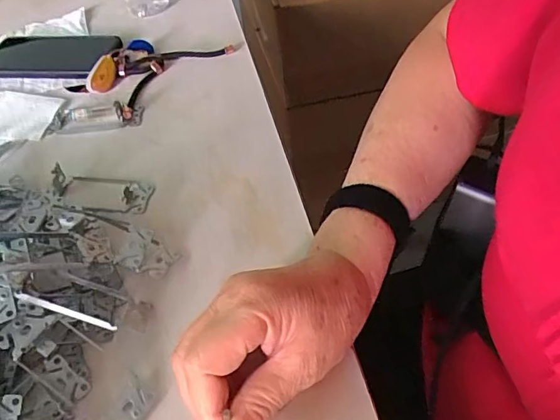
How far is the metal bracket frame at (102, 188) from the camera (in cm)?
43.1
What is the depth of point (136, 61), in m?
0.544
